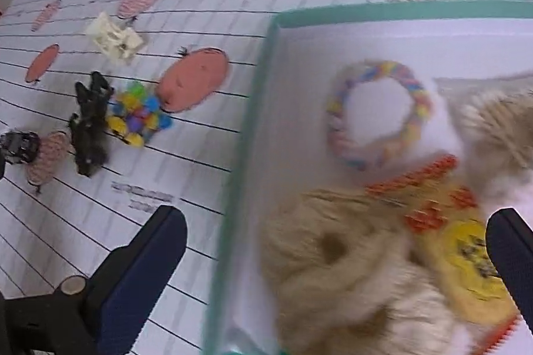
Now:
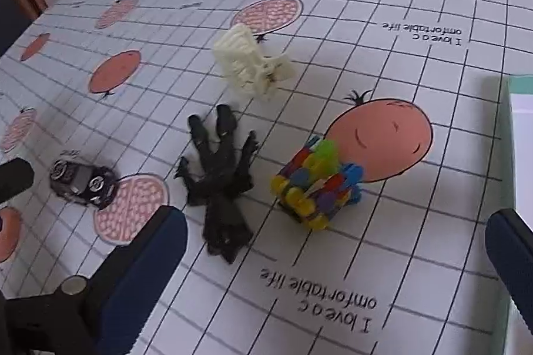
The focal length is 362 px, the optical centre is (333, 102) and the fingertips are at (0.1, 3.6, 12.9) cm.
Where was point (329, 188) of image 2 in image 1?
[134, 115]
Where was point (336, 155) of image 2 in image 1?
[145, 93]
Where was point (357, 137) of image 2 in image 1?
[177, 81]
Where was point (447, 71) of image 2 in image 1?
[252, 20]
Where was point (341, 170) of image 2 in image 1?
[143, 101]
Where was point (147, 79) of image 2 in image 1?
[61, 64]
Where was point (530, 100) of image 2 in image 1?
[301, 32]
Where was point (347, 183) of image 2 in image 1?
[147, 110]
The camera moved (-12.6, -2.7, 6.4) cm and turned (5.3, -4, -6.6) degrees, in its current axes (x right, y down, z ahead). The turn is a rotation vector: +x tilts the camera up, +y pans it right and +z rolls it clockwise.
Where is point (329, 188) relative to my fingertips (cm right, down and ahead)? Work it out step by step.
In image 1: (134, 115)
Lens distortion: too large to triangulate
Estimated depth: about 17.9 cm
Right of the camera = (x - centre x) * depth / focal length = (329 - 333) * 17.9 / 362 = -0.2 cm
Down from the camera = (y - centre y) * depth / focal length = (188 - 102) * 17.9 / 362 = 4.3 cm
Offset = (right, down, depth) - fingertips = (-0.2, 4.3, 17.9) - (0.1, 3.6, 12.9) = (-0.3, 0.7, 5.0) cm
Between the fingers? no
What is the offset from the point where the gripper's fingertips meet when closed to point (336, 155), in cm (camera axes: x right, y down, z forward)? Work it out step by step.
In image 1: (145, 93)
Lens distortion: too large to triangulate
Estimated depth: about 18.9 cm
Right of the camera = (x - centre x) * depth / focal length = (336 - 333) * 18.9 / 362 = 0.2 cm
Down from the camera = (y - centre y) * depth / focal length = (155 - 102) * 18.9 / 362 = 2.8 cm
Offset = (right, down, depth) - fingertips = (0.2, 2.8, 18.9) - (0.1, 3.6, 12.9) = (0.1, -0.8, 6.0) cm
Between the fingers? no
